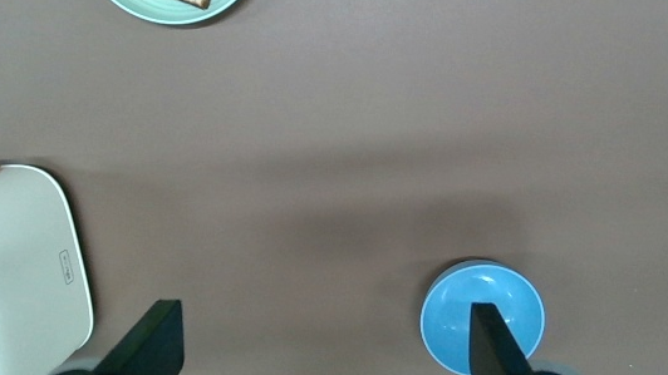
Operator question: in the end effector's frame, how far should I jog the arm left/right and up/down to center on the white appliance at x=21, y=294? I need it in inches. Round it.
left 12, down 5
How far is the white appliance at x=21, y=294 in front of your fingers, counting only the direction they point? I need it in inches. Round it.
11
